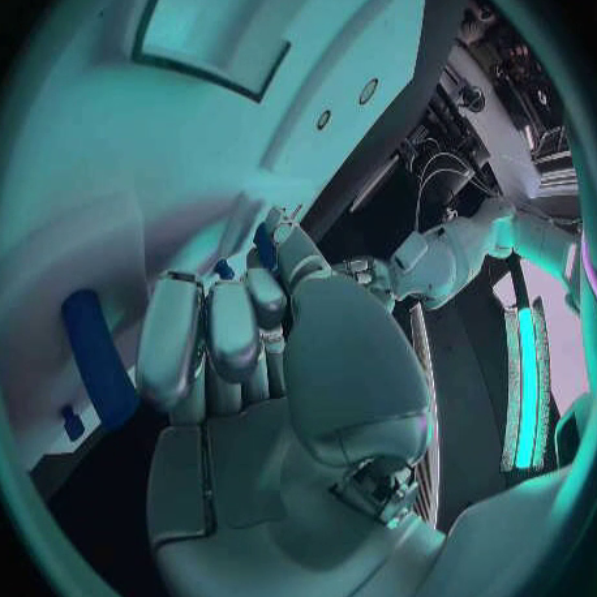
Query: Depth of the point at (273, 115) from the viewer? Give it in m.
Result: 0.071 metres.
Query: how far away is the point at (252, 108) from the camera in this shot
Give it in m.
Result: 0.059 metres.
Query: Report the depth value at the point at (314, 155). Give it in m.
Result: 0.126 metres.
